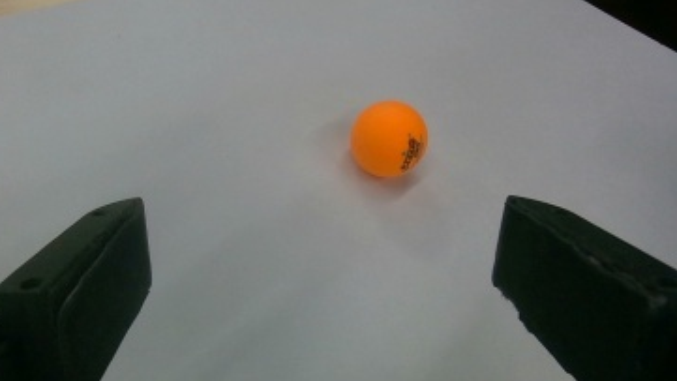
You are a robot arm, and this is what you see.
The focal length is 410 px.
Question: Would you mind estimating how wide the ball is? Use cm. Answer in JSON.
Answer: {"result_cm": 3.8}

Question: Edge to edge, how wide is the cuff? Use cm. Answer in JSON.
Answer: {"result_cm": null}

